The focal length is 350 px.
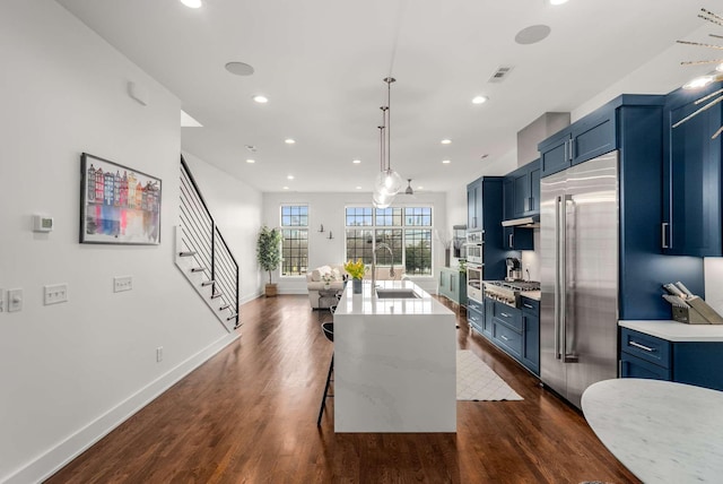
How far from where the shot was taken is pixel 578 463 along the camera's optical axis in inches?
90.9

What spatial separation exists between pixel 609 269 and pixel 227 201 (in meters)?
7.32

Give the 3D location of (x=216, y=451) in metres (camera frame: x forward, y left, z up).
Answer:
(2.46, 1.01, -1.46)

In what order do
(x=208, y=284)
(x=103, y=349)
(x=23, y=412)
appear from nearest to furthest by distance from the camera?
(x=23, y=412) < (x=103, y=349) < (x=208, y=284)

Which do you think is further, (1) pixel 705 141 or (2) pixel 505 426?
(2) pixel 505 426

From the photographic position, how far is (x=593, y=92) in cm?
365

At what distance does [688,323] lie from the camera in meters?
2.47

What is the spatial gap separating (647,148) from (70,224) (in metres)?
4.22

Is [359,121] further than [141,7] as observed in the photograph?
Yes

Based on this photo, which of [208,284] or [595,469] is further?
[208,284]

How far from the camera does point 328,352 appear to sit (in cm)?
473

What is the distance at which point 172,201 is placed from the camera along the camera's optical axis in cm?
376

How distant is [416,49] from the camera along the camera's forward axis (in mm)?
2865

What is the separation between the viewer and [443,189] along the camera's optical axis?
32.9ft

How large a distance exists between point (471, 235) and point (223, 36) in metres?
4.64

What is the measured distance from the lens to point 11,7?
6.68 ft

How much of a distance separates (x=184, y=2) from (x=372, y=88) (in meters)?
1.80

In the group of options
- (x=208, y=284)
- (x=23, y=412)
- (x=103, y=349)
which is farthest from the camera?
(x=208, y=284)

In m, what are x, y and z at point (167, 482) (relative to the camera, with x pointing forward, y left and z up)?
(2.14, 1.18, -1.46)

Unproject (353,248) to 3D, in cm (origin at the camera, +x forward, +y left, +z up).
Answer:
(1060, 26, -19)

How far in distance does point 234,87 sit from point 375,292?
2539 mm

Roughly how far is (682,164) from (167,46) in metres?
3.97

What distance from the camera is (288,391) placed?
11.4 feet
